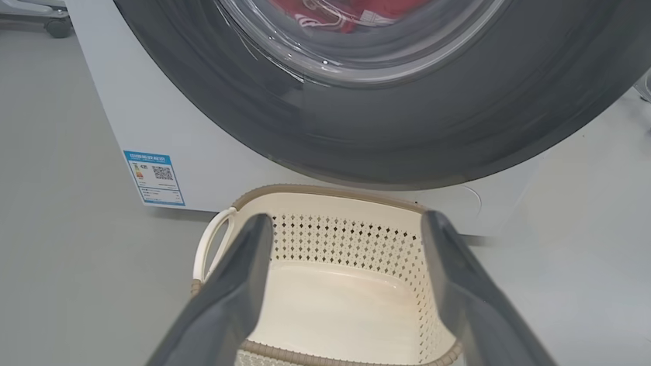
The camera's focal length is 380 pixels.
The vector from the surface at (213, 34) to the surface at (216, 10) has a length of 2.0 cm.
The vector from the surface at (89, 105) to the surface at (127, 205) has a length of 25.5 cm.
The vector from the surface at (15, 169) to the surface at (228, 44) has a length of 45.8 cm.
